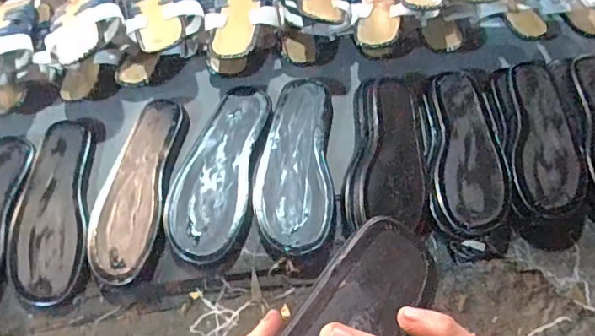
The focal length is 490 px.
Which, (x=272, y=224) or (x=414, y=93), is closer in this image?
(x=272, y=224)

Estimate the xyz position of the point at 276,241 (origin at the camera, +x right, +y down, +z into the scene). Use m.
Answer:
(-0.026, 0.090, 0.598)

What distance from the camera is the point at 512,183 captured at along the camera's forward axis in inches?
25.49

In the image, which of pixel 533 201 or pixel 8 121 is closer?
pixel 533 201

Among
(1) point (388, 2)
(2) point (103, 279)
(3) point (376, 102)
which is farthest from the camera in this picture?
(1) point (388, 2)

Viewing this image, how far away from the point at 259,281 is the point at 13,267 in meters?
0.310

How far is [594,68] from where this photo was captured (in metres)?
0.734

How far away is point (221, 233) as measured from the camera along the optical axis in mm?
596

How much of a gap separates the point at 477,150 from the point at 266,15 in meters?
0.349

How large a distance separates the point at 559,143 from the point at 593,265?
0.547ft

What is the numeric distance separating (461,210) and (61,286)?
51.0 centimetres

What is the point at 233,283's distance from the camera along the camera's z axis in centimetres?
60.1

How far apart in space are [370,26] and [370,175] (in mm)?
238

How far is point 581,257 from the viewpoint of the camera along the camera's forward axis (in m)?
0.640

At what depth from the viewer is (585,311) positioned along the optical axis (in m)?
0.587

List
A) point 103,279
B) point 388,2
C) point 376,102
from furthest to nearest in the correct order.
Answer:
point 388,2 > point 376,102 > point 103,279

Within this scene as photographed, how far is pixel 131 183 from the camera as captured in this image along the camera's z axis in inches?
25.27

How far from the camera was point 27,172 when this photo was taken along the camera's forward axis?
0.663 metres

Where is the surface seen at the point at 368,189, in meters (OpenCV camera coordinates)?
(0.090, 0.027, 0.614)

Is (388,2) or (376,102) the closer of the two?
(376,102)

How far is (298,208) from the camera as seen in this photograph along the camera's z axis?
61.3 cm

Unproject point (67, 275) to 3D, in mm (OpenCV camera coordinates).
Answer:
(-288, 134, 608)
